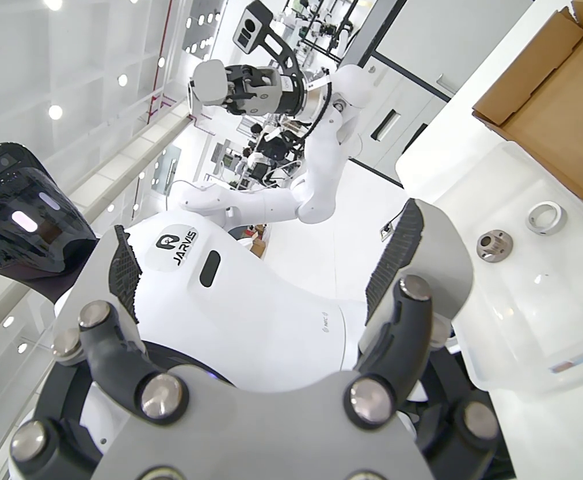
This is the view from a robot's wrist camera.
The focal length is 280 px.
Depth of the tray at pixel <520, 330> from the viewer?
393 millimeters
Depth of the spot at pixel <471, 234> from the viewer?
525 millimeters
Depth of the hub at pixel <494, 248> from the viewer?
454 millimeters
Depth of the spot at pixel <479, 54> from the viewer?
821 millimeters
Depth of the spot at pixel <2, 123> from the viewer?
2903 millimeters
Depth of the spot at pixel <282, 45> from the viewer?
378 millimeters
